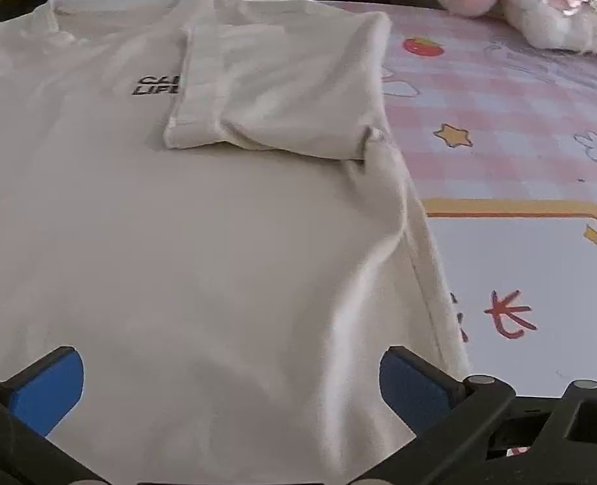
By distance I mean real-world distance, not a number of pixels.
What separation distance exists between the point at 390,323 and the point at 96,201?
0.548ft

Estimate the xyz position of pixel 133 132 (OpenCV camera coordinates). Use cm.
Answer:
(-10.5, -7.1, 29.1)

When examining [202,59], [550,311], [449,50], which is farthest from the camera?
[449,50]

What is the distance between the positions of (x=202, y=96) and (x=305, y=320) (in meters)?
0.18

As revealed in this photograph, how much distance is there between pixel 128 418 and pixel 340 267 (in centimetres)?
11.2

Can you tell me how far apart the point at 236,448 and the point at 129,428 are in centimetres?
4.2

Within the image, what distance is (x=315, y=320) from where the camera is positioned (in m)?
0.20

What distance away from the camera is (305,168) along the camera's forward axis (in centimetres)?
26.9

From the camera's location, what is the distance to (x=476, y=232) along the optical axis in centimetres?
24.6

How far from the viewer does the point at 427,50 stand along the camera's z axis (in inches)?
15.54

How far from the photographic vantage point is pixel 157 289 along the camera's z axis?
0.687 ft

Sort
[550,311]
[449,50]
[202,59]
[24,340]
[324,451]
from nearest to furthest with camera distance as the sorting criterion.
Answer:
[324,451] < [24,340] < [550,311] < [202,59] < [449,50]

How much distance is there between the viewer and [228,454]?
6.34 inches

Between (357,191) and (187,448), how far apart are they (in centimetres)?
15.3

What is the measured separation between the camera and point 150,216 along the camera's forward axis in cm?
24.0

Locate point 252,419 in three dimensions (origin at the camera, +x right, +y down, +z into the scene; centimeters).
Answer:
(-1.6, 6.6, 17.0)

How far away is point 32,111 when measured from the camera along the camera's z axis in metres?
0.31

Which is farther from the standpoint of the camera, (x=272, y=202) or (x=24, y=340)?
(x=272, y=202)

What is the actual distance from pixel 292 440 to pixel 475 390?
0.309 feet

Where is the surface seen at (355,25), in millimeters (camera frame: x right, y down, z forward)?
(54, -189, 393)

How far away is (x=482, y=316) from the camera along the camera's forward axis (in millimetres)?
210

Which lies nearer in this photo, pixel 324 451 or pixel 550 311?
pixel 324 451

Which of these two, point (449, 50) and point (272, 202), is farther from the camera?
point (449, 50)
